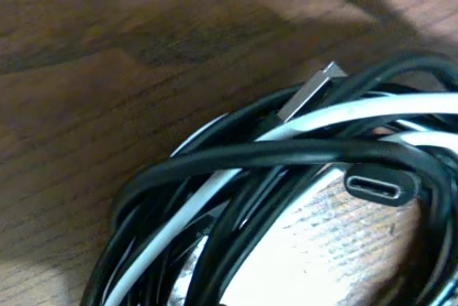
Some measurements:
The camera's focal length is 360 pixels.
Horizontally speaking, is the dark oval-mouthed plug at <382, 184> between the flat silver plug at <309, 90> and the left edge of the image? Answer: no
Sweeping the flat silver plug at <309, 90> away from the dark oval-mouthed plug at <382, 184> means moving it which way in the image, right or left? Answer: left
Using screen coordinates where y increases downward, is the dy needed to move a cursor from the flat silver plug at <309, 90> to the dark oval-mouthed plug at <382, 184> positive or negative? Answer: positive
